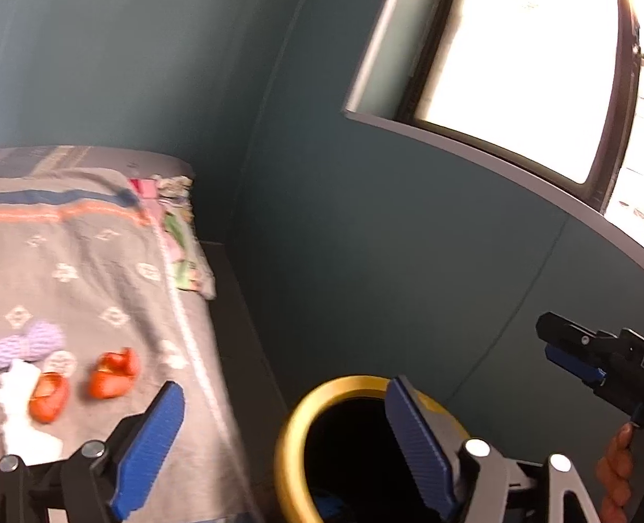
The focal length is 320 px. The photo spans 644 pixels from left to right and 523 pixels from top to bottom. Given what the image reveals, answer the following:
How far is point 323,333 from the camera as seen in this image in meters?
0.829

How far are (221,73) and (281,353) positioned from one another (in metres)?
1.313

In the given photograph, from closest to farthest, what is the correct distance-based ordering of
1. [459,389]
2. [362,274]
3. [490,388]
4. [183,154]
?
[490,388] → [459,389] → [362,274] → [183,154]

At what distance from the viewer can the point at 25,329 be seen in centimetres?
29.1

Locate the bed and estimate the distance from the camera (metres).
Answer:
(49, 258), 0.402 metres

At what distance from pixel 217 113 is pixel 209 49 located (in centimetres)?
34.8

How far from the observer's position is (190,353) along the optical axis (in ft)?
1.300

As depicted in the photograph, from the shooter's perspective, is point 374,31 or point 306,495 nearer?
point 306,495

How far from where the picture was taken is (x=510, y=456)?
1.151ft

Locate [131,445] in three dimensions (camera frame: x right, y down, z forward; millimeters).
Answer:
(-52, 50, 66)

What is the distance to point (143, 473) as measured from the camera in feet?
0.215

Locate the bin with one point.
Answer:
(336,493)

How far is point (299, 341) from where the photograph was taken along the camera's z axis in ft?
3.055

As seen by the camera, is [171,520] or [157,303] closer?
[171,520]

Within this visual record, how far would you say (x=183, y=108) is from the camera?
133.4 centimetres

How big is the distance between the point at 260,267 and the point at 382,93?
791 mm

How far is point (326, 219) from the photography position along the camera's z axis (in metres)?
0.879

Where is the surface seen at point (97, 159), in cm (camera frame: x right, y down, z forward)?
(-90.8, -46.2, 104.6)

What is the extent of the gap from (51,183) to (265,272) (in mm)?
819
